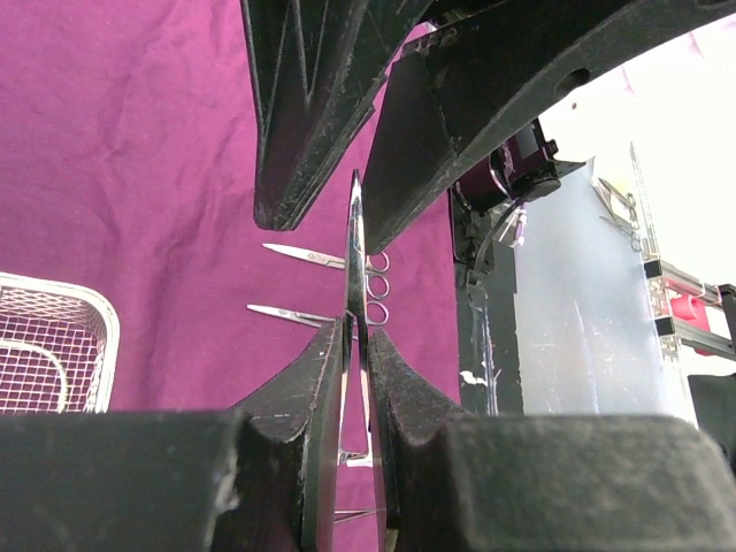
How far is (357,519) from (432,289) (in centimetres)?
23.5

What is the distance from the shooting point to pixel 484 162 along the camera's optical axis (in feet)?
1.677

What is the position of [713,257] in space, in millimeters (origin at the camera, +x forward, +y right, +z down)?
(974, 775, -48)

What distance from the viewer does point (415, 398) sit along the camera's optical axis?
0.086 metres

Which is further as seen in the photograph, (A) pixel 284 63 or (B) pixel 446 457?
(A) pixel 284 63

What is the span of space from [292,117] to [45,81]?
12.25 inches

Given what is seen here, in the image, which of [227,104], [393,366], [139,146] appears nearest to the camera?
[393,366]

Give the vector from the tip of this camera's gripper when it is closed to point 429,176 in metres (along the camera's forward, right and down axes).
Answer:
(-0.014, 0.023, -0.050)

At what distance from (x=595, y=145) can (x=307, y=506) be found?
457 millimetres

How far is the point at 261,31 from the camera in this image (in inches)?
4.84

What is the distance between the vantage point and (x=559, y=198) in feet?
2.321

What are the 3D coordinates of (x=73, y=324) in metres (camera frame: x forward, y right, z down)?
(0.290, -0.186, 0.030)

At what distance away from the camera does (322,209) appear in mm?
435

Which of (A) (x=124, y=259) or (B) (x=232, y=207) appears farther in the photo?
(B) (x=232, y=207)

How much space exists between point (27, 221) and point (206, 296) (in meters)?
0.126

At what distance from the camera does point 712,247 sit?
3.238 feet

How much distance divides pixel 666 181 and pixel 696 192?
139 millimetres

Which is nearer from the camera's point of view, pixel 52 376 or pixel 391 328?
pixel 52 376

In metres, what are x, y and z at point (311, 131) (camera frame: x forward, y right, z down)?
(0.112, -0.012, -0.037)

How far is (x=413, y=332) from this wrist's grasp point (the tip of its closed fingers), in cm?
31.1

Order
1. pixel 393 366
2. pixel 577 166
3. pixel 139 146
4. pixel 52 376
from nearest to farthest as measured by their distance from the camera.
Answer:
pixel 393 366
pixel 52 376
pixel 139 146
pixel 577 166

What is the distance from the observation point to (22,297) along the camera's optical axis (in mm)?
239

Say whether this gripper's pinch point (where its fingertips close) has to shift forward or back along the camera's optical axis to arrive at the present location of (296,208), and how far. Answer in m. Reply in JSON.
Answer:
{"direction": "back", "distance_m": 0.025}

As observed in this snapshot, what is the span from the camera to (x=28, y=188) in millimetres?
300

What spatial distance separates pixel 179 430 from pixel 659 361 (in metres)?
0.885

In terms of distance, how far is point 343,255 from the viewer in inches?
17.06

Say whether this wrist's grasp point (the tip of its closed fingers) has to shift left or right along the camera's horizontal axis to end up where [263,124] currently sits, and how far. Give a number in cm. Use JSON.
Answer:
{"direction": "left", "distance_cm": 2.6}
